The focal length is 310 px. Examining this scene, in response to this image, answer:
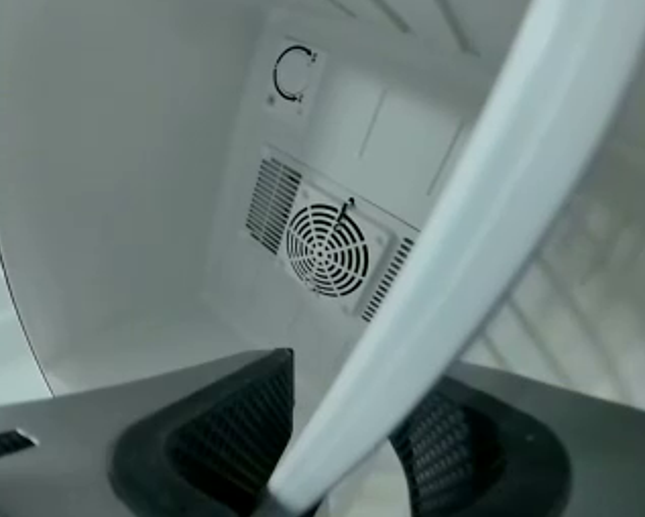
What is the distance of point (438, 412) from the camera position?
7.4cm

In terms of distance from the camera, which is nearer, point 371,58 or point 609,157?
point 609,157

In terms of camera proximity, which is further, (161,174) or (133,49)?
(161,174)

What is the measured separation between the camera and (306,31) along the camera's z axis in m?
0.201

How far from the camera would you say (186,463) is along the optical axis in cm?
5.9

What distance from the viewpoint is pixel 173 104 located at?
20.8 centimetres

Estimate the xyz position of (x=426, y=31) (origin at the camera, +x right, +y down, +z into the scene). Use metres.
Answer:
(0.055, -0.120, 0.130)

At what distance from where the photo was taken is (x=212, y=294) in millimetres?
376

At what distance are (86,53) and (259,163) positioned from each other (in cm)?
16.6

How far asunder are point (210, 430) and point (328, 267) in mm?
199

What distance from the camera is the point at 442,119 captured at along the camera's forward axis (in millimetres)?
175

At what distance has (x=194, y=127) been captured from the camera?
0.780 feet

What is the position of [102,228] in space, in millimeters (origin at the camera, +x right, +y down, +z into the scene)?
(-181, -19, 224)

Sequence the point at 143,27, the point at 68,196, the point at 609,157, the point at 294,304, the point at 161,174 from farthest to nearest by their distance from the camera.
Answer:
the point at 294,304, the point at 161,174, the point at 68,196, the point at 143,27, the point at 609,157

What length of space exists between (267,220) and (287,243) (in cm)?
3.1

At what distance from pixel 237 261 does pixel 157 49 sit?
0.220 meters

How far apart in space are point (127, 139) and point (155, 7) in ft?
0.317

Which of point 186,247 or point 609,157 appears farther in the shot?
point 186,247

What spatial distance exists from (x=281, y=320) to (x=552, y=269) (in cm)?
25.1

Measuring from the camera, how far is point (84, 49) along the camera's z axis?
0.135 metres

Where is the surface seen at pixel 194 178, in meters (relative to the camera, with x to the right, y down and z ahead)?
(-0.122, -0.073, 0.271)

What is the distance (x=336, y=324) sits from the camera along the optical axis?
0.285m

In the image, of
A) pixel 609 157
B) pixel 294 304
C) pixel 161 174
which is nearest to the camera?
pixel 609 157
